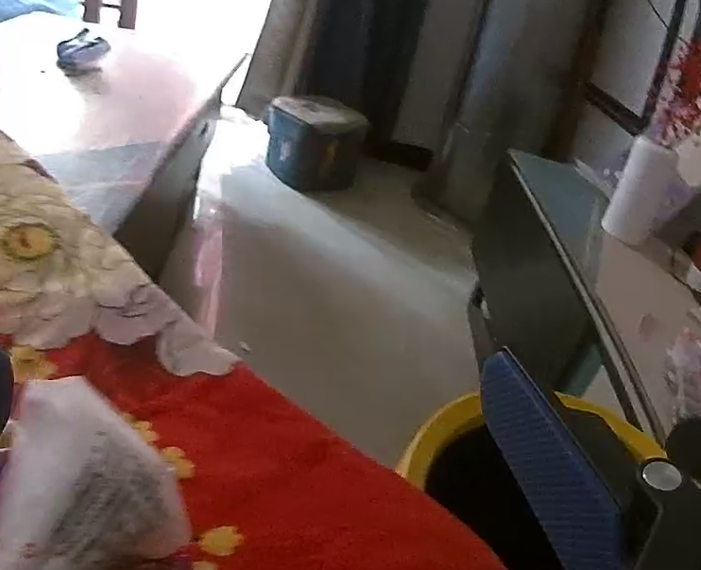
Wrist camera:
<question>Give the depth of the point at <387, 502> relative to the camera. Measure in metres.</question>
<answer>Approximately 0.27 m.</answer>
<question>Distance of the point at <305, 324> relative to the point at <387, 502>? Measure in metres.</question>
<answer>Approximately 1.07 m.</answer>
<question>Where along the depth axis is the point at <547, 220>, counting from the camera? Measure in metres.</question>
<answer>Approximately 1.07 m.</answer>
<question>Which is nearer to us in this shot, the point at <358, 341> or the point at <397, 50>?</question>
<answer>The point at <358, 341>.</answer>
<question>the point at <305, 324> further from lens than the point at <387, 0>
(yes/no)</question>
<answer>No.</answer>
